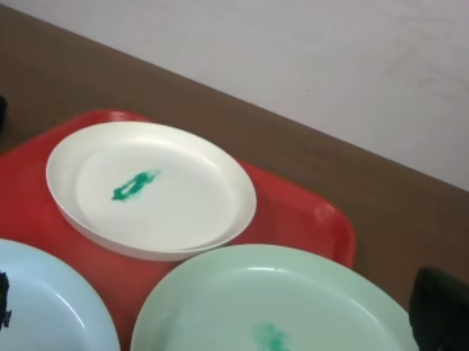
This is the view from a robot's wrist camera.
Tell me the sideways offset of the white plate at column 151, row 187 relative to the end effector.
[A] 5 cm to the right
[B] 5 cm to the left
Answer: B
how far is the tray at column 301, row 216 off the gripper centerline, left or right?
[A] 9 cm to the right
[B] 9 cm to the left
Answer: A
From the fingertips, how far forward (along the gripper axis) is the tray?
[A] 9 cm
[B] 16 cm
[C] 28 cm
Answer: C
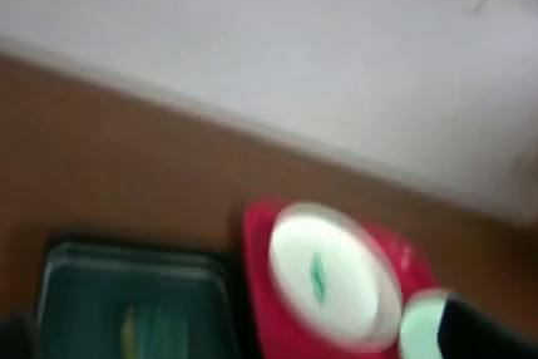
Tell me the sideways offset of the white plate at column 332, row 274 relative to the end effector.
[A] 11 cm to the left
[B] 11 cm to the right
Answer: B
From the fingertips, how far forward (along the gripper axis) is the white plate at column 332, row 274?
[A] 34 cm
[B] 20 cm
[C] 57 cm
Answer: A
